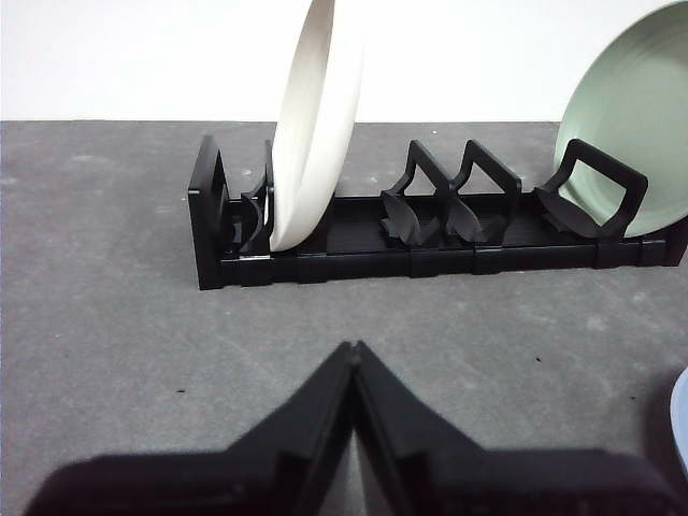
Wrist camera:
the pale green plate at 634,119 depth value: 44.6cm
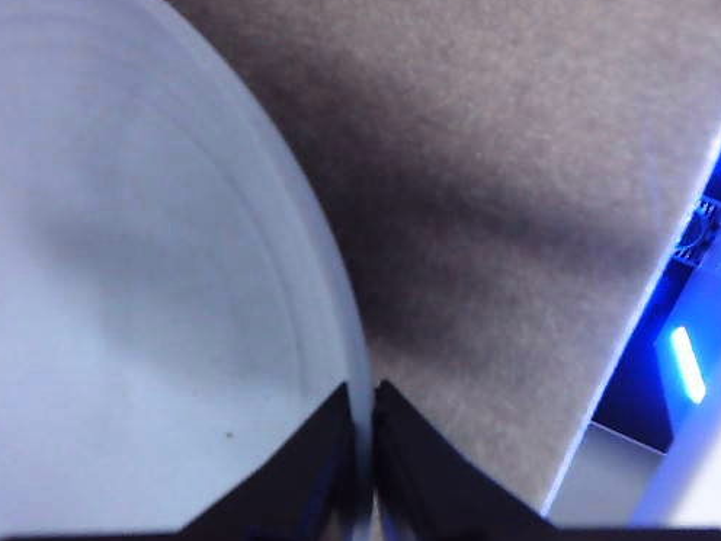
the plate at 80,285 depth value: 18.7cm
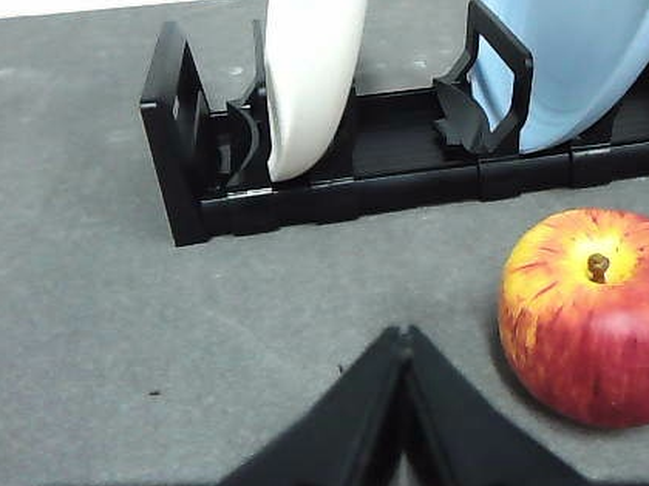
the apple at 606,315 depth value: 21.2cm
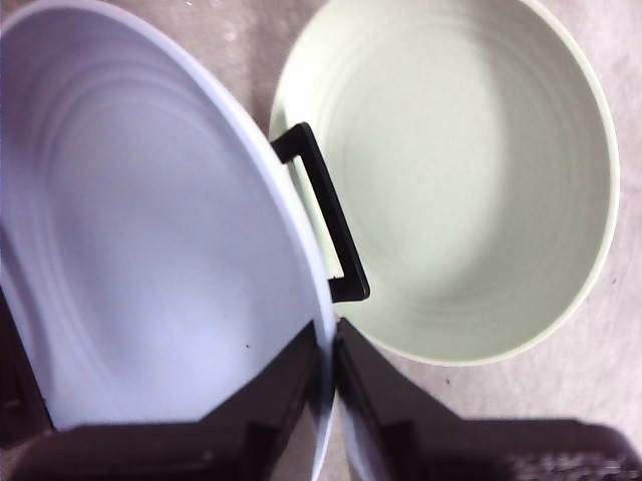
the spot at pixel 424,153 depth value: 25.1cm
